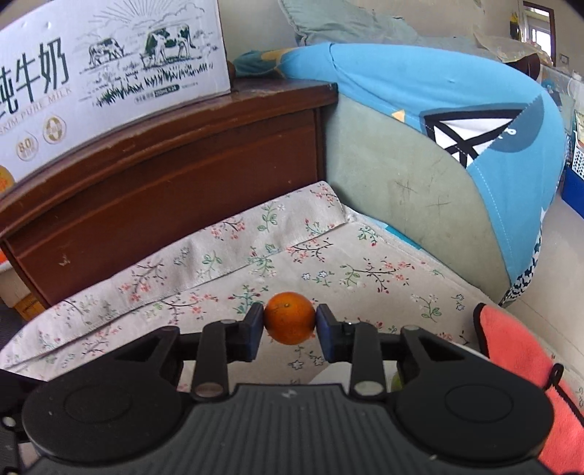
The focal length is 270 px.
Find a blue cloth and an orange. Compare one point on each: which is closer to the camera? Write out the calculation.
Blue cloth: at (515, 175), depth ≈ 17.7 cm
Orange: at (288, 314), depth ≈ 12.8 cm
Depths: 12.8 < 17.7
Answer: orange
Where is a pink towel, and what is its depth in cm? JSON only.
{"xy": [507, 344], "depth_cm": 17.2}
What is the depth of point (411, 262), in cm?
29.7
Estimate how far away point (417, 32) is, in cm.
67.1
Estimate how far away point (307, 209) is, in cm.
35.4
